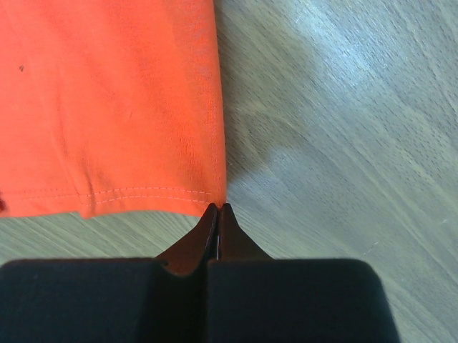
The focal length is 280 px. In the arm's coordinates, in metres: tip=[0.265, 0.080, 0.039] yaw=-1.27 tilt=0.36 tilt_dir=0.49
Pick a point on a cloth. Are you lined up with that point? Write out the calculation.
Cloth: at (111, 107)
Spot straight below the gripper: (223, 193)
Gap right in the image ≈ -0.058 m
Gap up in the image ≈ 0.048 m
Image right, in the arm's axes = (cos(yaw), sin(yaw)) = (cos(-1.27), sin(-1.27)) = (0.296, -0.955)
Image up, in the arm's axes = (-sin(yaw), cos(yaw)) = (0.955, 0.296)
Move = gap right · image right + gap up · image up = -0.058 · (0.296, -0.955) + 0.048 · (0.955, 0.296) = (0.029, 0.070) m
Goal = tip + move = (0.265, 0.080) + (0.029, 0.070) = (0.294, 0.150) m
Distance to move = √(0.029² + 0.070²) = 0.076 m
Lined up (within 0.02 m)? 0.076 ≥ 0.02, so no
